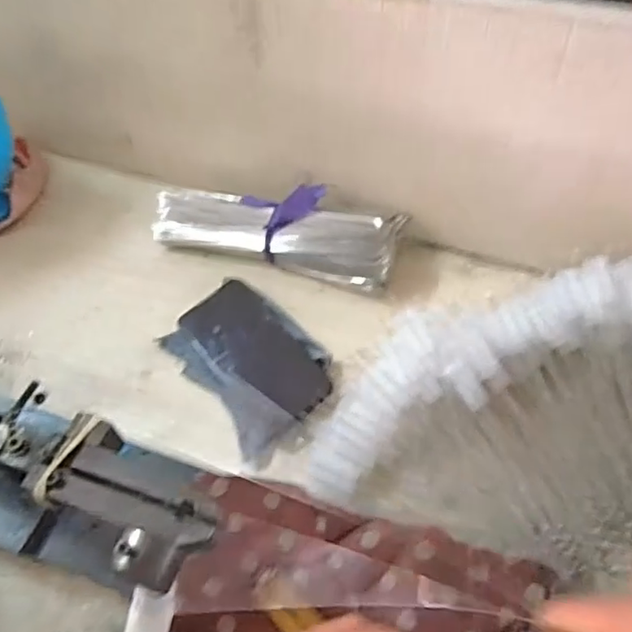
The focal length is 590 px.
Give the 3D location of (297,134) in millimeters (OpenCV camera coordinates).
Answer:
(-19, -186, 593)

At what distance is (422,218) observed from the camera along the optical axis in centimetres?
59.4

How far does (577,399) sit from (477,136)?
0.244 metres

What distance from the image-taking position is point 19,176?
707mm

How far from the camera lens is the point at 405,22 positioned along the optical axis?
45.7 centimetres

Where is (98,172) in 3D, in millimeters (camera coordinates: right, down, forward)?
(-270, -179, 726)

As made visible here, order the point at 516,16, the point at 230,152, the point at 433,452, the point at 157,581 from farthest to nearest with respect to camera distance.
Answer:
the point at 230,152, the point at 433,452, the point at 516,16, the point at 157,581

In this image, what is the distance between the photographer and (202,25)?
525mm

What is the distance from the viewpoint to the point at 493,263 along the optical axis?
2.030 ft

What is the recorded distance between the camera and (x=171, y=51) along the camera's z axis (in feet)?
1.872

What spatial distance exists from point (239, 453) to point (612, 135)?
0.409 meters

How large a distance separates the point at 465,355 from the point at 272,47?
0.320m

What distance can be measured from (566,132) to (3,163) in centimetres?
58.4

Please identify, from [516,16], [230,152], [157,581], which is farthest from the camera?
[230,152]

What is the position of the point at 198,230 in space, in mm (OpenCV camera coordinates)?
(-127, -93, 638)

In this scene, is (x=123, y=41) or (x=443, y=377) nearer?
(x=443, y=377)

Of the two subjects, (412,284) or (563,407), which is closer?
(563,407)

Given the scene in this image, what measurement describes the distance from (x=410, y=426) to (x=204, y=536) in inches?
8.34

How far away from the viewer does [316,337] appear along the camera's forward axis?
1.993 ft

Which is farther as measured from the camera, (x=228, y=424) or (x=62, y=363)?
(x=62, y=363)

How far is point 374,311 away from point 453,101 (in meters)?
0.220

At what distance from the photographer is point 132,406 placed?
0.556 m

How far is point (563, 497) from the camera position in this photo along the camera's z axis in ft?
1.542
